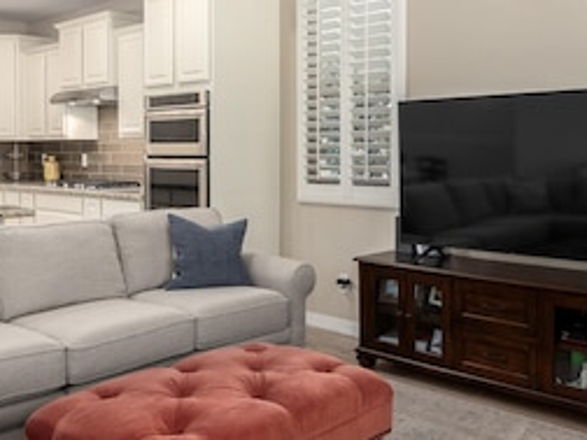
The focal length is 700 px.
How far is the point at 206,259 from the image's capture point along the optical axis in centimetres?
366

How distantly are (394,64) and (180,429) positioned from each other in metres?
2.84

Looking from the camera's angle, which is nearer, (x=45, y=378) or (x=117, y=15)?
(x=45, y=378)

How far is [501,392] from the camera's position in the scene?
11.2ft

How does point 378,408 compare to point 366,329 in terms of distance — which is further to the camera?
point 366,329

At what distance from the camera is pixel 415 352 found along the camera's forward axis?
3.78 meters

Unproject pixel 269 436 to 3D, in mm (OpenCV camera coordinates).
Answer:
(-62, 627, 2115)

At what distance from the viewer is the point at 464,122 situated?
3632 mm

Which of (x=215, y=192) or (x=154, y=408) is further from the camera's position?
(x=215, y=192)

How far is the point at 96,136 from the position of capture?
23.1 ft

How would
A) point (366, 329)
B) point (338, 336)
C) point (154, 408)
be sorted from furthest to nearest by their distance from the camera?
point (338, 336)
point (366, 329)
point (154, 408)

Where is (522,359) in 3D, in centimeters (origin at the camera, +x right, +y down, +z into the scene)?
(110, 66, 330)

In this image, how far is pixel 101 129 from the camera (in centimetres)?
705

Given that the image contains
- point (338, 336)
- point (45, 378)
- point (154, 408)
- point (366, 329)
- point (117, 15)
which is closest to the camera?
point (154, 408)

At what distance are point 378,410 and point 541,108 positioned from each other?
67.8 inches

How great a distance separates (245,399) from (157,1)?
12.1 ft

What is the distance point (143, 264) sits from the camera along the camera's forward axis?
3676 mm

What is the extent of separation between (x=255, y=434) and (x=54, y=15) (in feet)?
21.3

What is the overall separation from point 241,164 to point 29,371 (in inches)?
96.2

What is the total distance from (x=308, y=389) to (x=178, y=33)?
132 inches

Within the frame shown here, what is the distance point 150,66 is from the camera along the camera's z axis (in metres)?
5.23

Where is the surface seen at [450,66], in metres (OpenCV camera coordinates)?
(0.94, -0.91, 3.99)

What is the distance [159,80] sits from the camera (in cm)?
516
